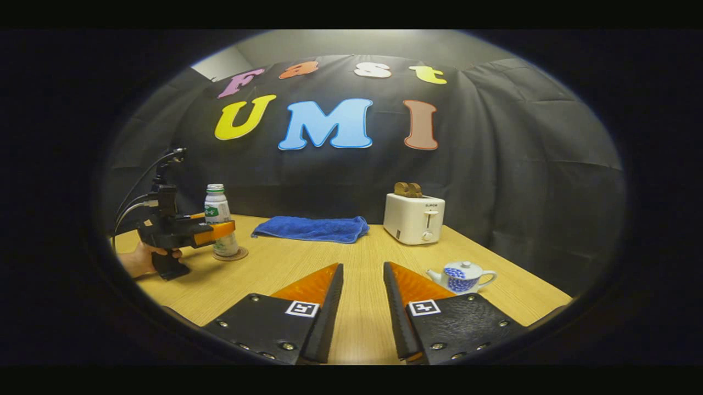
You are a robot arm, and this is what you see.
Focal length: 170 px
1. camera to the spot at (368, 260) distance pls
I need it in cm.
approx. 33.0 cm
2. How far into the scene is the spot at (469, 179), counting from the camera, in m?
approx. 0.579 m
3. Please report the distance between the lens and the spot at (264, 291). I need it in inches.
approx. 7.6 in
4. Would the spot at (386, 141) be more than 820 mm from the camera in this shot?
nope
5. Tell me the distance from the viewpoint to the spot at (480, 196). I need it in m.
approx. 0.573 m
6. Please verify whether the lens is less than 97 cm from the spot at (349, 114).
yep
